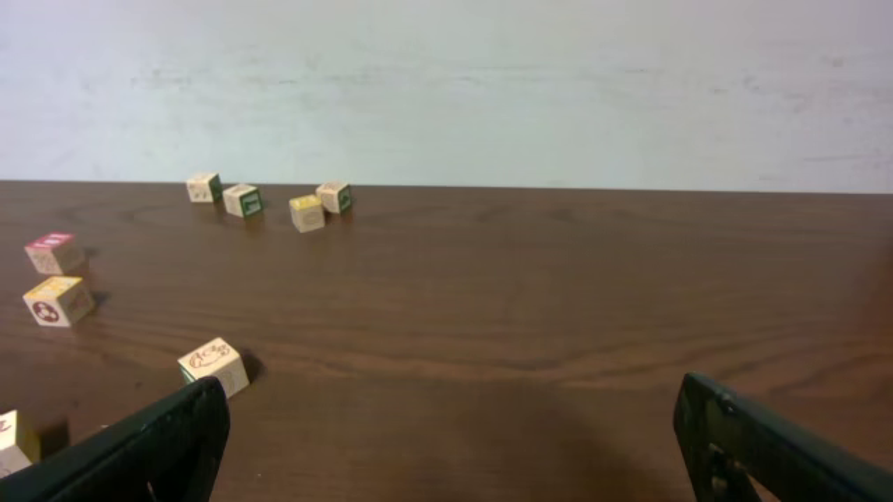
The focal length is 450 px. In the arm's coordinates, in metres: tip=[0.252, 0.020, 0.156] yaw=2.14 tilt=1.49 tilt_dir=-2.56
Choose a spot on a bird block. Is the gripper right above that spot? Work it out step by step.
Bird block: pixel (60, 299)
Going straight down, the gripper lands: below the picture
Error right in the picture ≈ -0.316 m
Error up in the picture ≈ 0.227 m
Picture right, in the arm's axes = (cos(yaw), sin(yaw)) = (cos(2.14), sin(2.14)) = (-0.539, 0.842)
Picture up, in the arm's axes = (-sin(yaw), cos(yaw)) = (-0.842, -0.539)
Move = error right × picture right + error up × picture up = -0.316 × (-0.539, 0.842) + 0.227 × (-0.842, -0.539) = (-0.021, -0.388) m
Target = tip + move = (0.252, 0.020) + (-0.021, -0.388) = (0.231, -0.368) m
Length of the move = √((-0.021)² + (-0.388)²) = 0.389 m
Lined up (within 0.02 m)? 0.389 ≥ 0.02, so no
